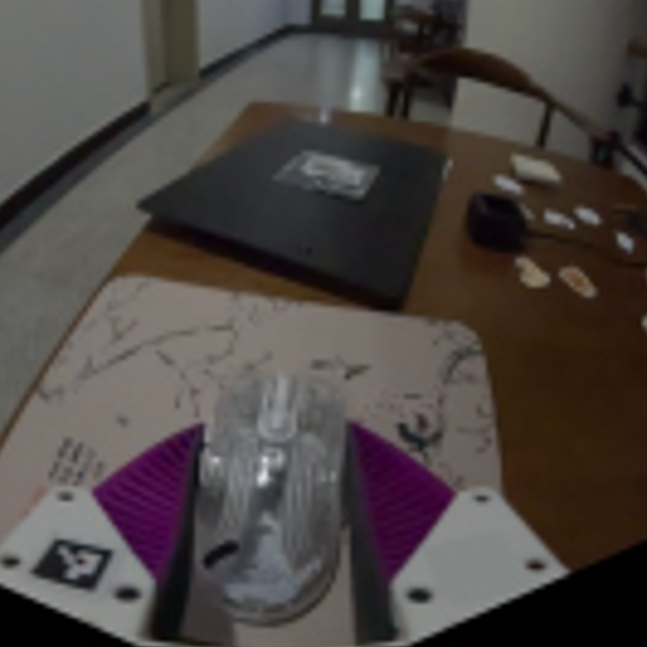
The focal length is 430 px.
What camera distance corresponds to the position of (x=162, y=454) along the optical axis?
0.404 feet

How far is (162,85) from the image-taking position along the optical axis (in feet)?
9.739

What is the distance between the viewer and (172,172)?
193.4 cm

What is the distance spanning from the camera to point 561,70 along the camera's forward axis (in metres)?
1.135

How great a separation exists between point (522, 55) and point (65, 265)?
189.3cm

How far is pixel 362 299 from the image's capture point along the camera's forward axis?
29.7cm

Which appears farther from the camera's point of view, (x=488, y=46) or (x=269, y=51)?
(x=269, y=51)

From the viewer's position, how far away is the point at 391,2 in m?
4.935

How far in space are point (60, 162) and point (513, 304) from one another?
2.232 m

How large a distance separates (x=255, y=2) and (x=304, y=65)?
1.168 metres

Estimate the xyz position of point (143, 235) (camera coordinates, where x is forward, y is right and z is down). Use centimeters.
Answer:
(32.6, -14.9, -7.1)

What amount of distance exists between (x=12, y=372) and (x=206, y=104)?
246.9 cm

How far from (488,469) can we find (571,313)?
6.85 inches

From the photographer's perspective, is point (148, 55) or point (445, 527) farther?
point (148, 55)

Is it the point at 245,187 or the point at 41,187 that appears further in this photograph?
the point at 41,187

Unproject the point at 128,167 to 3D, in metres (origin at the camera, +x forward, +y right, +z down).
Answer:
(1.944, -1.004, -0.799)

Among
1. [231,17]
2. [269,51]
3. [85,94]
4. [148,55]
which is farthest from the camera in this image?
[269,51]

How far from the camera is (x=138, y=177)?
1.876 m

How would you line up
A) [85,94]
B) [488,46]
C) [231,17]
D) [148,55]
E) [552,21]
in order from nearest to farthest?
[552,21]
[488,46]
[85,94]
[148,55]
[231,17]

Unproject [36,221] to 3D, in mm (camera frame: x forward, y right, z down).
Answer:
(1537, -1264, -428)

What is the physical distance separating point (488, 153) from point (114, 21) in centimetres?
234.1

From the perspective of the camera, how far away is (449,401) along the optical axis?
0.239m

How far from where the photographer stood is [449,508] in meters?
0.102
